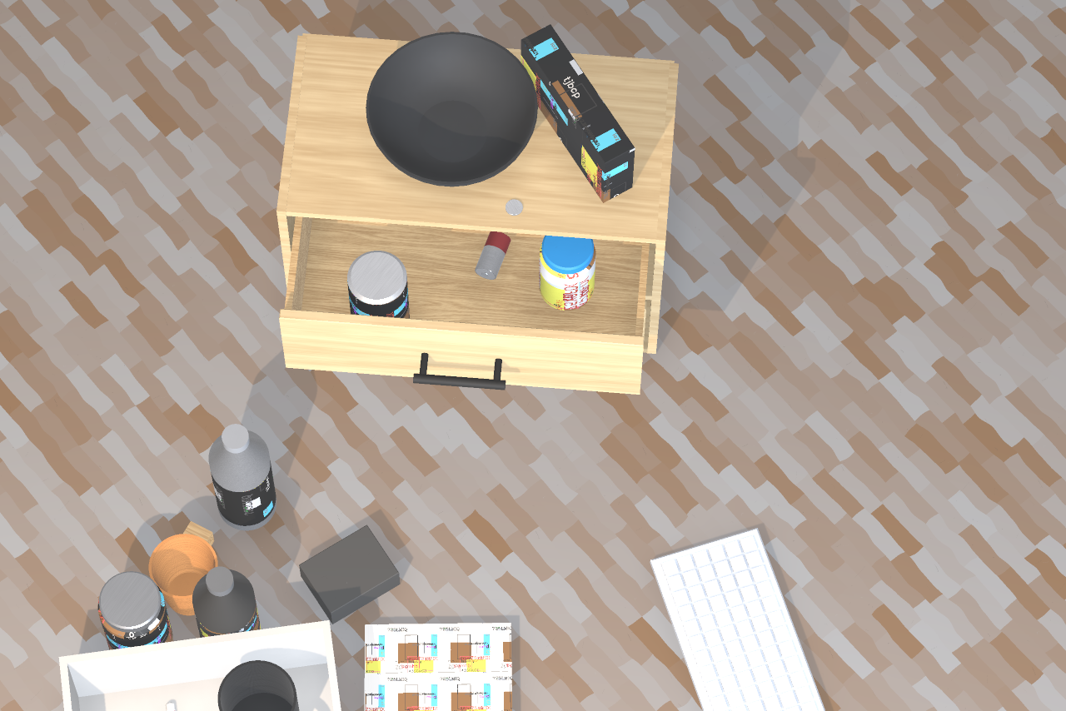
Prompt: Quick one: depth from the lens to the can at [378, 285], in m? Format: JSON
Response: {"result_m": 4.10}

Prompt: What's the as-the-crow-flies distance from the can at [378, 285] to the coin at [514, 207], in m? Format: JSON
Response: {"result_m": 0.17}

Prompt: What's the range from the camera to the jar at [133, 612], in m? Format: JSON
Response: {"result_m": 4.10}

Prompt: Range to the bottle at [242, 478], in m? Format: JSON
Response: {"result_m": 4.16}

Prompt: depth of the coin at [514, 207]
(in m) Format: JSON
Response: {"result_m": 4.11}

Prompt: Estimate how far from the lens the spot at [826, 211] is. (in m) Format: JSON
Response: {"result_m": 4.46}

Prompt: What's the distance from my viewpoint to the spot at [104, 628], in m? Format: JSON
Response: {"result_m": 4.13}

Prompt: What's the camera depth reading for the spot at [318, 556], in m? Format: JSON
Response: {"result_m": 4.24}

